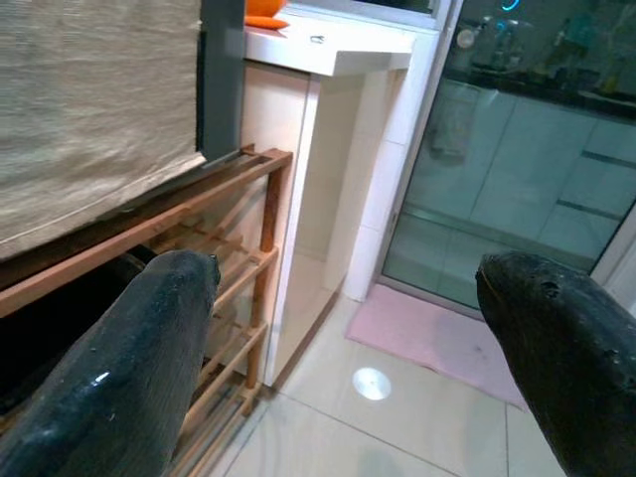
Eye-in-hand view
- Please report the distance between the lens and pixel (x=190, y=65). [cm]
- Pixel (x=190, y=65) sits 38.5 centimetres from the camera.
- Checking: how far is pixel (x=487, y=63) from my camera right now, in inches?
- From where the picture was taken, pixel (x=487, y=63) is about 43.2 inches away.
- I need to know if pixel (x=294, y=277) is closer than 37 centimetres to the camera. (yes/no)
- no
